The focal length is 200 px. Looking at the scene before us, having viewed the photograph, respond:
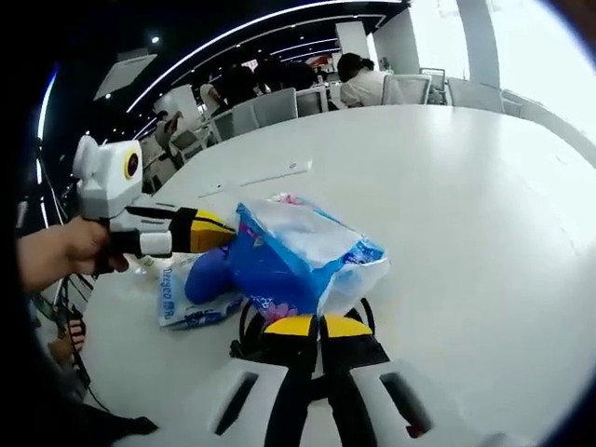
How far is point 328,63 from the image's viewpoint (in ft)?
12.239

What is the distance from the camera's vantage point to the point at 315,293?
11.9cm

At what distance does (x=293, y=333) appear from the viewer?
8.5 centimetres

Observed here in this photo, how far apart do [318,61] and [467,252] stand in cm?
562.3

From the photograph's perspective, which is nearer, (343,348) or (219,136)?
(343,348)

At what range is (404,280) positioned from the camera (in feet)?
0.591

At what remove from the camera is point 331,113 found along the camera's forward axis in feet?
2.725

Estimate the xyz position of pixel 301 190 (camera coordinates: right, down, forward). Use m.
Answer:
(-0.022, -0.066, 0.348)

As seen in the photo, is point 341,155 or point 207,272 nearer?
point 207,272

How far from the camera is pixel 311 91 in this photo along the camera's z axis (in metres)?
0.979

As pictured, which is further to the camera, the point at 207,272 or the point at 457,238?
the point at 207,272

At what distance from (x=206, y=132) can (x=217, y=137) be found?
105.3 cm

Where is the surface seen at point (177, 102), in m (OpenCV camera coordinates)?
(-3.397, -3.108, 3.269)

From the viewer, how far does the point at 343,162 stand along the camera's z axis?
1.289 feet

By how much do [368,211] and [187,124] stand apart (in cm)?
303.0

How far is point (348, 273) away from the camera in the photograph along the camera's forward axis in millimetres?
129

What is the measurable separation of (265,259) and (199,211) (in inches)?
3.90
